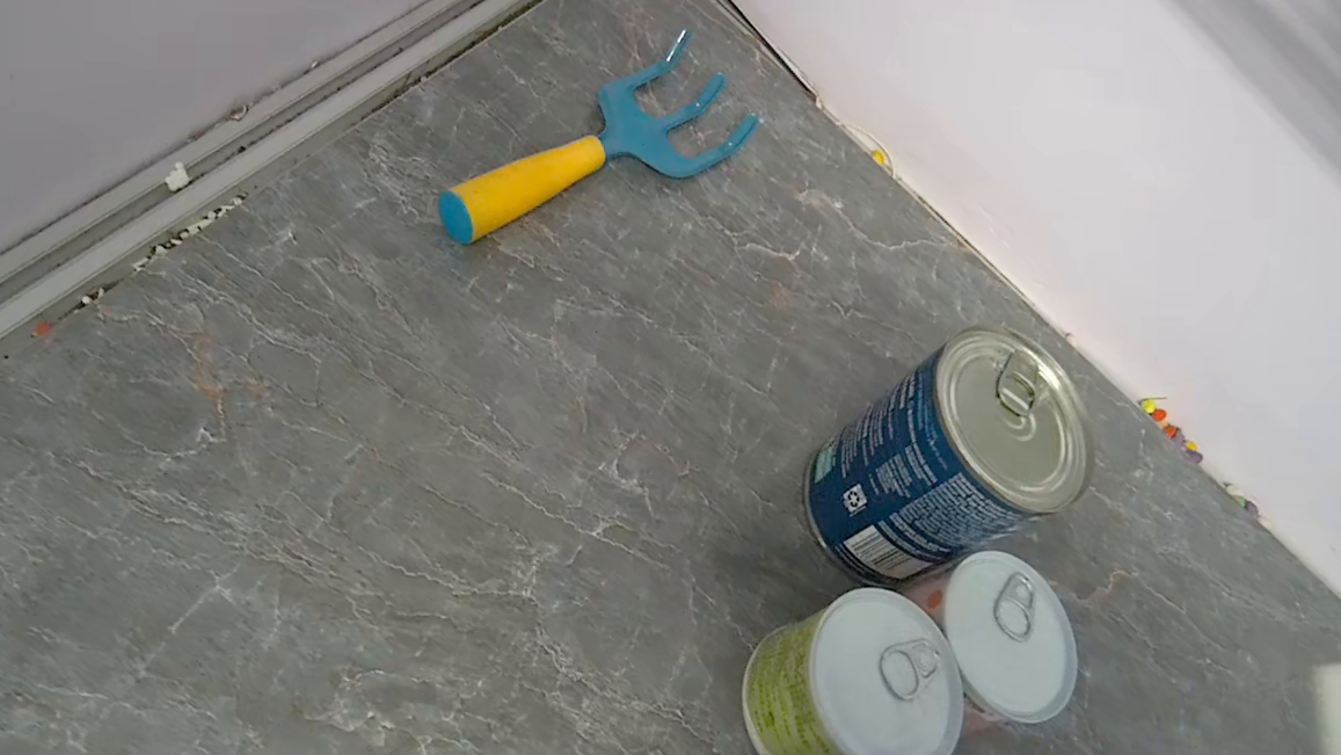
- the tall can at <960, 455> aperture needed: 7.8 centimeters
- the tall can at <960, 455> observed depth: 32.3 centimeters
